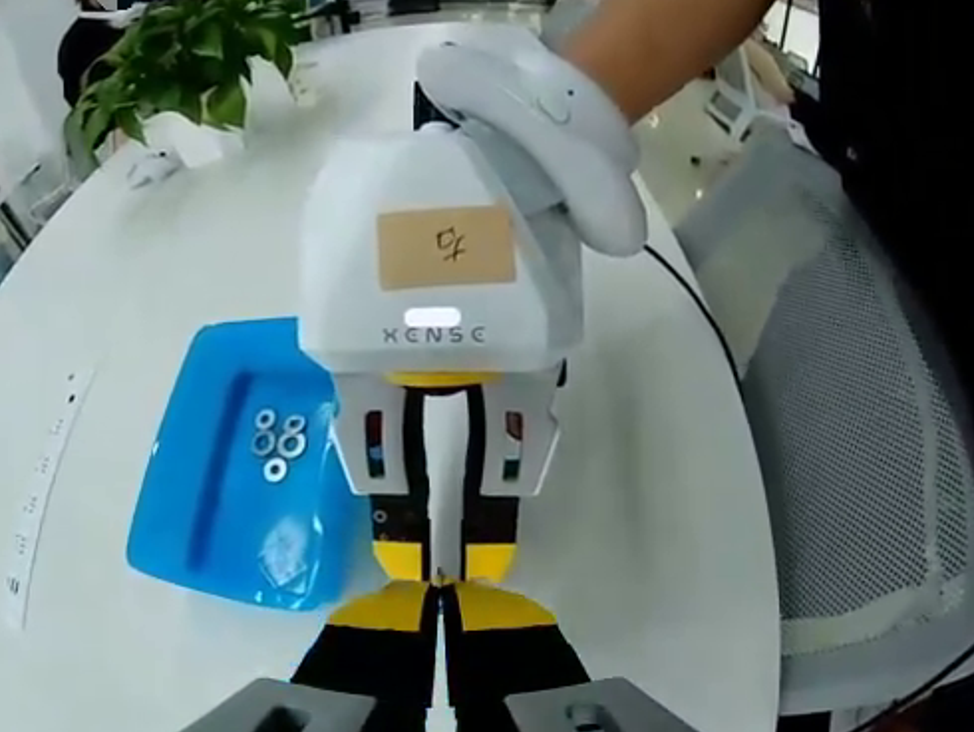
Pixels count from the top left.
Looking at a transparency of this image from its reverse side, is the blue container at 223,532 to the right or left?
Right.
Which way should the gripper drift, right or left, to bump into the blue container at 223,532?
Left.
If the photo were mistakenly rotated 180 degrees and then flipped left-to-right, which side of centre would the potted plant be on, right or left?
Left.
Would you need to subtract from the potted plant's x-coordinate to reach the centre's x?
No.
